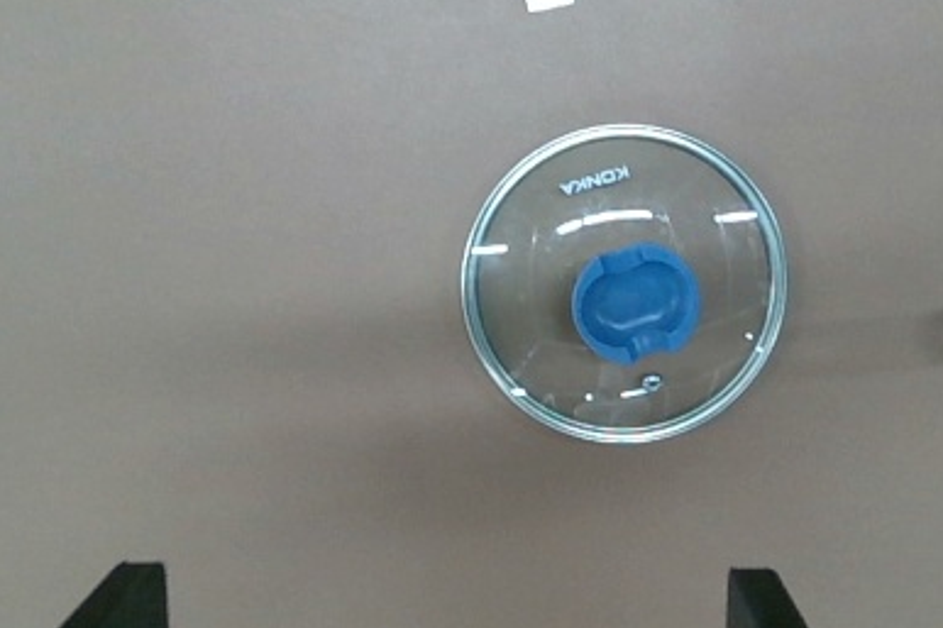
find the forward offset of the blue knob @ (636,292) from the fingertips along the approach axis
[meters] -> Still 0.293 m.
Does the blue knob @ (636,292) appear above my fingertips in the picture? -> Yes.
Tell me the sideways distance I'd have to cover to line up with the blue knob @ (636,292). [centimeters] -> 7.0 cm to the right or so.
